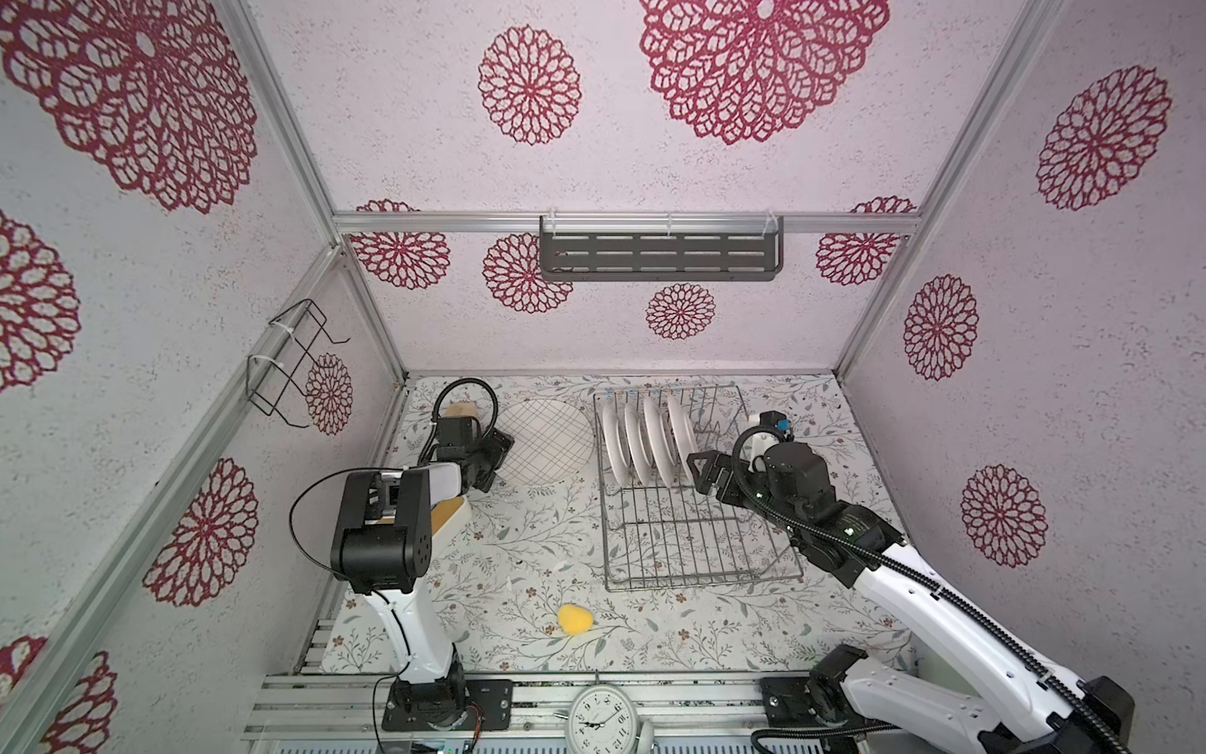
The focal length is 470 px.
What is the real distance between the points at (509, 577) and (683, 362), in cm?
71.4
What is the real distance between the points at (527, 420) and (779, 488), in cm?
69.5
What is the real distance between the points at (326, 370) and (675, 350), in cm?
81.7
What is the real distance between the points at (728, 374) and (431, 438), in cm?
77.7
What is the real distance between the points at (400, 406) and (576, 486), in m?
0.519
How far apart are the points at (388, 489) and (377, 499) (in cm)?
1.7
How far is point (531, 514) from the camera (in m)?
0.980
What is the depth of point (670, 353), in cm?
124.8
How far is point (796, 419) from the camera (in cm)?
114.5
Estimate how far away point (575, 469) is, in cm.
104.1
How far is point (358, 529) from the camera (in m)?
0.524
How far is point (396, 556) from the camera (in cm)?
51.5
